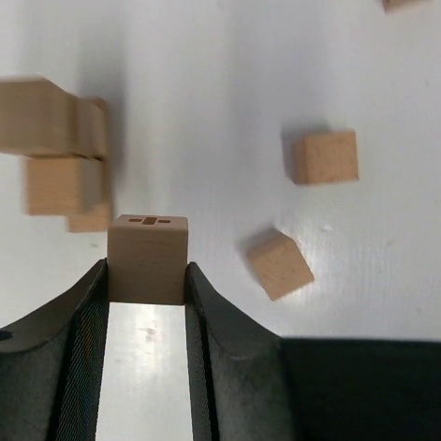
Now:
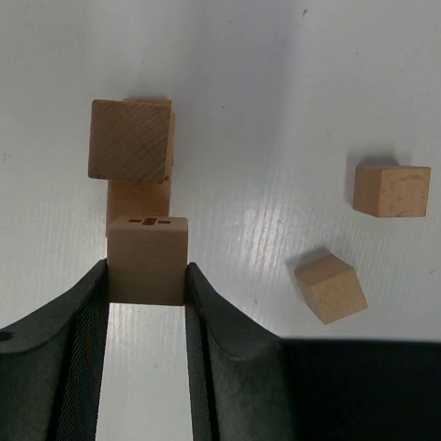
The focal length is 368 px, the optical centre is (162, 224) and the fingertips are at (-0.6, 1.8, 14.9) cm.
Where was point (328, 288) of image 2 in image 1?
[270, 262]
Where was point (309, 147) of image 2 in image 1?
[244, 128]
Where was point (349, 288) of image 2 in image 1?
[291, 261]
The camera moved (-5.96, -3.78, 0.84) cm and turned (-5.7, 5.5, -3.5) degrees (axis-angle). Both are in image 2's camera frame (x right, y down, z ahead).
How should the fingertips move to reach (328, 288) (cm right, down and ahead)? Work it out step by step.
Match in image 1: (270, 262)
Lens distortion: small
With the camera's turn undone = (270, 262) rotated by (5.7, -5.5, 3.5) degrees = (231, 230)
Disparity in x = 231 - 328 = -97 px
Pixels from centre = 231 - 162 = 69 px
Depth = (focal length * move right - pixels from centre * move ahead) / disparity = (368 * (-5.96) - 69 * 0.84) / (-97) = (-2193.28 - 57.96) / (-97) = -2251.24 / (-97) = 23.2 cm
Right of the camera = (x - centre x) * depth / focal length = (328 - 162) * 23.2 / 368 = 10.5 cm
Down from the camera = (y - centre y) * depth / focal length = (288 - 224) * 23.2 / 368 = 4.0 cm
Offset = (right, down, depth) - fingertips = (10.5, 4.0, 23.2) - (-0.6, 1.8, 14.9) = (11.1, 2.2, 8.3) cm
Between the fingers? no
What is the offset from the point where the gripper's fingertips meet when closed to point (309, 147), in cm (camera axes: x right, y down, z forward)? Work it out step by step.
Match in image 1: (244, 128)
Lens distortion: small
With the camera's turn undone = (244, 128) rotated by (5.7, -5.5, 3.5) degrees = (216, 94)
Disparity in x = 216 - 309 = -93 px
Pixels from centre = 216 - 162 = 54 px
Depth = (focal length * move right - pixels from centre * move ahead) / disparity = (368 * (-5.96) - 54 * 0.84) / (-93) = (-2193.28 - 45.36) / (-93) = -2238.64 / (-93) = 24.1 cm
Right of the camera = (x - centre x) * depth / focal length = (309 - 162) * 24.1 / 368 = 9.6 cm
Down from the camera = (y - centre y) * depth / focal length = (147 - 224) * 24.1 / 368 = -5.0 cm
Offset = (right, down, depth) - fingertips = (9.6, -5.0, 24.1) - (-0.6, 1.8, 14.9) = (10.2, -6.8, 9.2) cm
Between the fingers? no
